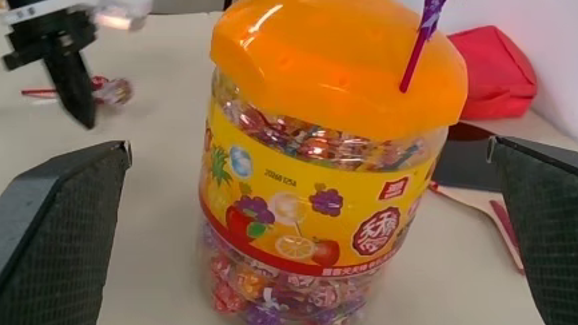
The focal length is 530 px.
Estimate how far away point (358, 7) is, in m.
0.288
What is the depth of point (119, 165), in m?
0.097
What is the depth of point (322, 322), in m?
0.340
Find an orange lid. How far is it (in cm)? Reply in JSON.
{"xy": [315, 54], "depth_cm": 25.7}
